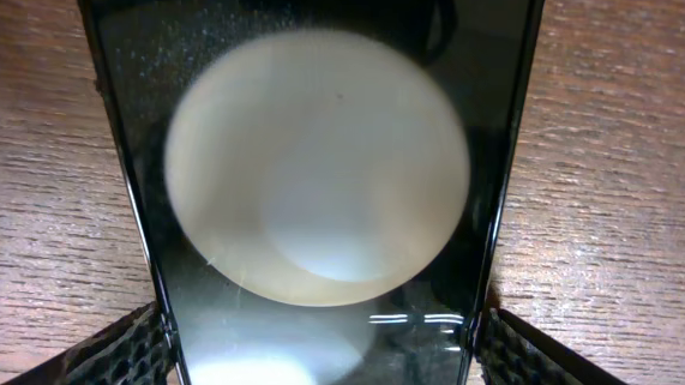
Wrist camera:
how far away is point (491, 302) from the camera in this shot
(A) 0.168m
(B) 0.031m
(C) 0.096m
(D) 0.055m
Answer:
(C)
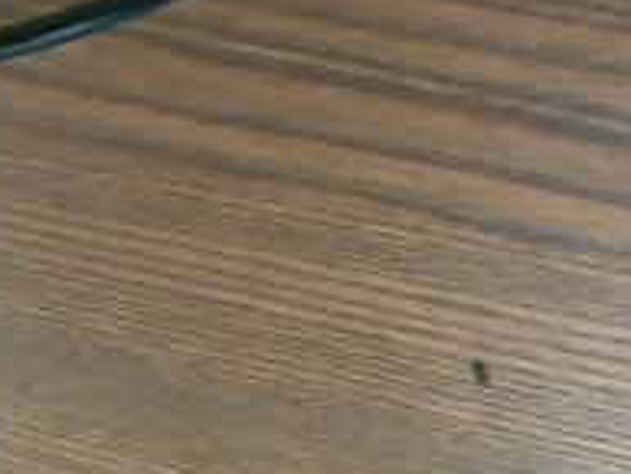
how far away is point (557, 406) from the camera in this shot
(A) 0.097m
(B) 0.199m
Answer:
(B)
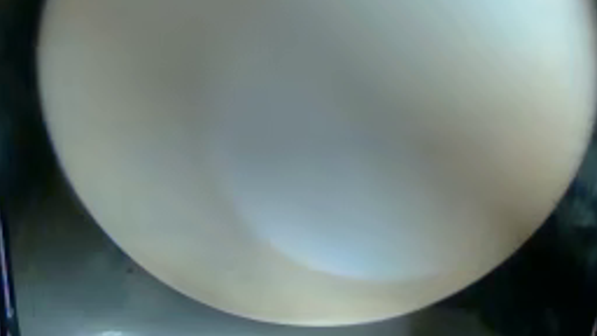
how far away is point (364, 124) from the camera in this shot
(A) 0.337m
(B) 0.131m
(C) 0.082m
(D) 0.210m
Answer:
(C)
